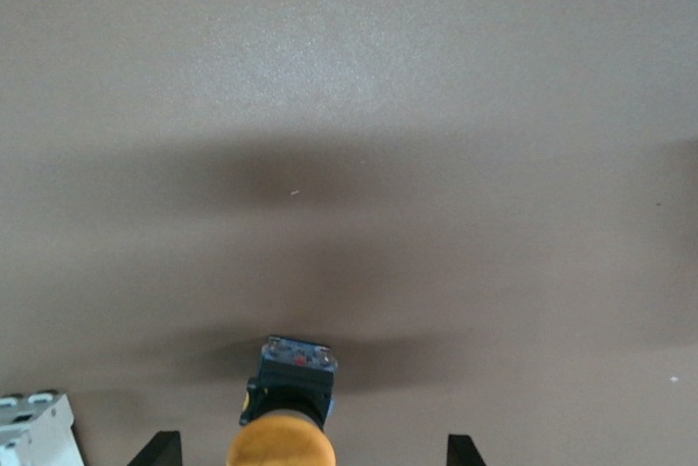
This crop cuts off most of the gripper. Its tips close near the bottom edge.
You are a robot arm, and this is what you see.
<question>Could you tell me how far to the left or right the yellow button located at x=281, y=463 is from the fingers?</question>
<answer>Left: 1.2 cm.</answer>
